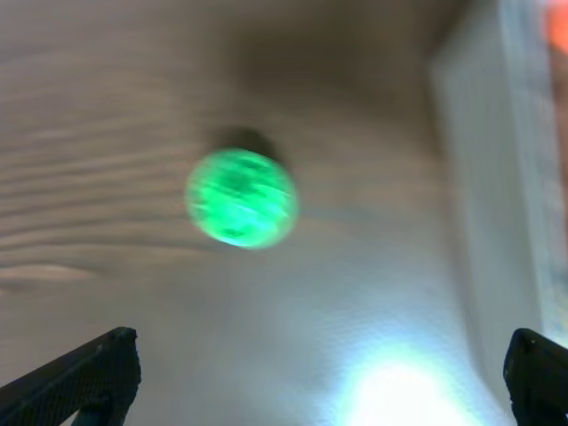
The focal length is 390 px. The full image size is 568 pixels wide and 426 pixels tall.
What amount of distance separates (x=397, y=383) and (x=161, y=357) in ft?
0.49

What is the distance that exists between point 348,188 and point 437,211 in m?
0.05

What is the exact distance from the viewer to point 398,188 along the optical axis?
0.22 m

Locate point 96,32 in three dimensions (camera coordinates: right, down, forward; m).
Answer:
(-0.114, -0.110, 0.243)

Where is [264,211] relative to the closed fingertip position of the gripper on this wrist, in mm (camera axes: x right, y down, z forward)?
(-17, -35, 115)

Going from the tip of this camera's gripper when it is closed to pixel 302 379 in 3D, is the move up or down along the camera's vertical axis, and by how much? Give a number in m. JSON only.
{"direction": "down", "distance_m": 0.070}

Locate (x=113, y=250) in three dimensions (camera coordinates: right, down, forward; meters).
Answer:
(-0.107, 0.023, 0.250)

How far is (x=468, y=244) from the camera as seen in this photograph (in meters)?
0.22

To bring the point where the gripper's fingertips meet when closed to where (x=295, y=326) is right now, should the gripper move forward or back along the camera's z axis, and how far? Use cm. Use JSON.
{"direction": "forward", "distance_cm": 14.2}

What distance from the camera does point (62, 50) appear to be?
0.809 ft

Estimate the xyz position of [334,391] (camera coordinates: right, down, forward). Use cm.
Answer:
(3.1, 11.1, 23.6)

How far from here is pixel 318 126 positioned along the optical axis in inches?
8.95

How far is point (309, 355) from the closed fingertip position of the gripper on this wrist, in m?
0.15

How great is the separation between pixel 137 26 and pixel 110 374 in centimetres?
21.7

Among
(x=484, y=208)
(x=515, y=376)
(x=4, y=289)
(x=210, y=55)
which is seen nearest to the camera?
(x=515, y=376)

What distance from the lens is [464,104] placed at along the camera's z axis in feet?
0.70

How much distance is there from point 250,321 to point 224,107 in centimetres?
13.2

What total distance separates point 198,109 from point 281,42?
0.06 meters

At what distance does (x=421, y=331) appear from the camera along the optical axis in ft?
0.74

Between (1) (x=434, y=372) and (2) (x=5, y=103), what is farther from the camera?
(2) (x=5, y=103)

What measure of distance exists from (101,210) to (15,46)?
0.372 ft

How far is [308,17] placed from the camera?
0.22m

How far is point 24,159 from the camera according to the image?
0.835 ft

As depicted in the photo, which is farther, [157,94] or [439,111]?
[157,94]

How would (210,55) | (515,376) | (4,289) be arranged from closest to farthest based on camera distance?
(515,376)
(210,55)
(4,289)

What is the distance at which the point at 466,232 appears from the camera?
0.22 metres

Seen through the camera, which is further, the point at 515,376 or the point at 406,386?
the point at 406,386
